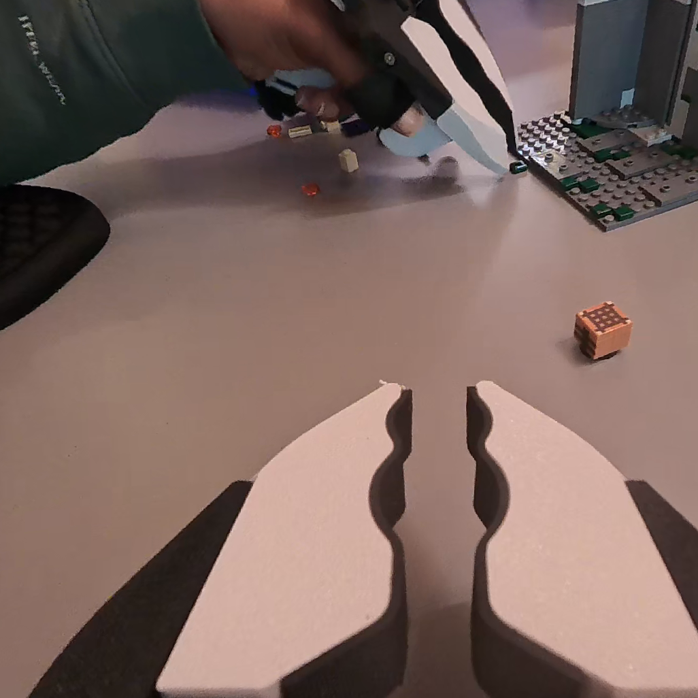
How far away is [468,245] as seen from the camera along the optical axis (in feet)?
0.947

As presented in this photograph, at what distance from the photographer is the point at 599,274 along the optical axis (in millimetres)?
250

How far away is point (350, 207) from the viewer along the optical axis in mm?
340

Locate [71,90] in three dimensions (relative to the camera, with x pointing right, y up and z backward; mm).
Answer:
(-140, 132, -343)

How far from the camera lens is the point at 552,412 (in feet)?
0.651

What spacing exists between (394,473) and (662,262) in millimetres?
214

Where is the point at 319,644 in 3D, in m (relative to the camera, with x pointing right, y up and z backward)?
(-0.003, -0.037, -0.065)

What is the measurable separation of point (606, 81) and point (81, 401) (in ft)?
1.094

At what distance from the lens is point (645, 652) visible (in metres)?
0.057

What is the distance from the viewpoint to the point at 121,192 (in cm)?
40.9

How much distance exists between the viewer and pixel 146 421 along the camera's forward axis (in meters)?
0.245

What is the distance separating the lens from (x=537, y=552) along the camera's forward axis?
0.074 meters

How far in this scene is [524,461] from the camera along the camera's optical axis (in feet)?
0.307

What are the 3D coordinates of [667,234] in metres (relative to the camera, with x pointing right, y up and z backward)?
(0.160, 0.057, -0.260)
